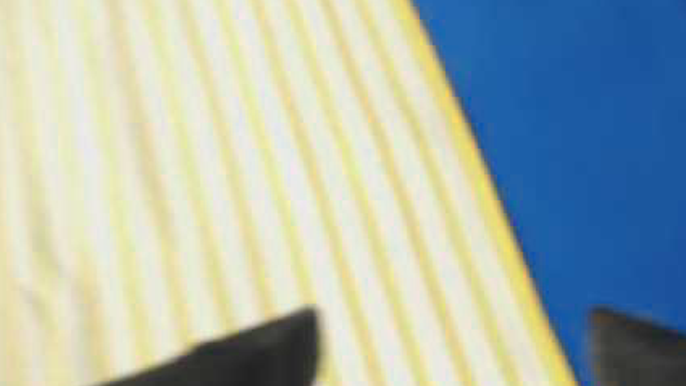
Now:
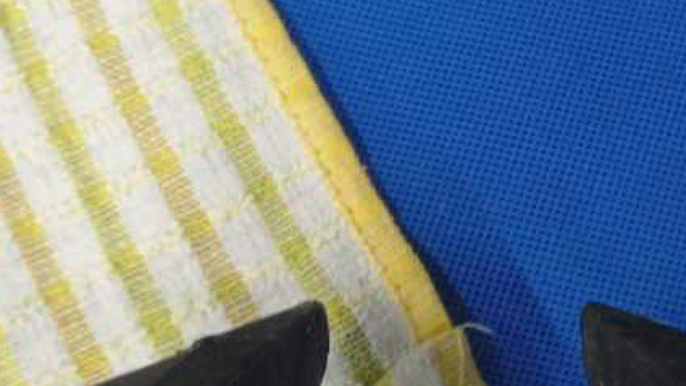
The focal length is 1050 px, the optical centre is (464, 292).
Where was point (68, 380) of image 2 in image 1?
out of view
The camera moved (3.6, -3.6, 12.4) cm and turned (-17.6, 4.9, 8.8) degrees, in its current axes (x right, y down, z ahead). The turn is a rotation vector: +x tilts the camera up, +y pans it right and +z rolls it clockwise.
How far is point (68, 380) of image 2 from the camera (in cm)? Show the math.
Same point in image 1: out of view, so can't triangulate
Depth by eye ≈ 19.0 cm
